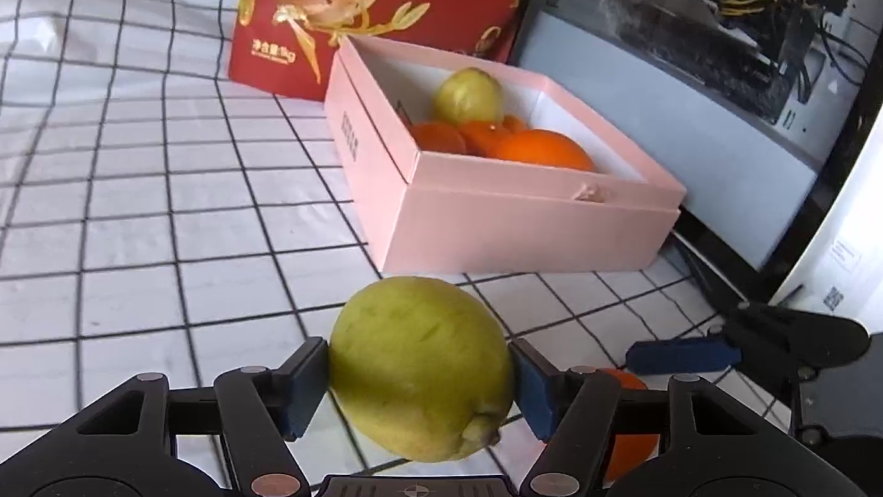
Compared with 0.12 metres, is the pear narrower? Yes or no? Yes
The pear doesn't move. Which direction in the frame, up or down, does the pink box at column 514, row 221 have to travel to reach it? Down
Answer farther or closer: relative to the camera, which way must the pear move to reach the pink box at column 514, row 221? Farther
